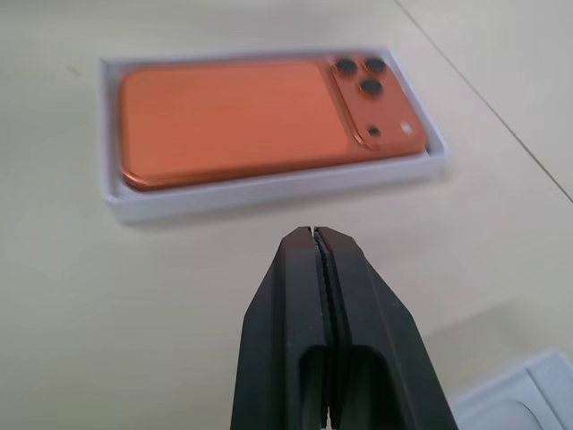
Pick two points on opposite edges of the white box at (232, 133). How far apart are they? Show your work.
Physical size ≈ 18.9 cm
Endpoints: (98, 141), (434, 123)
Size in pixels = √((434 − 98)² + (141 − 123)²) = 336 px
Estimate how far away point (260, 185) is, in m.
0.173
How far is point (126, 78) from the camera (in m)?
0.185
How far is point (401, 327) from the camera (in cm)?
6.3
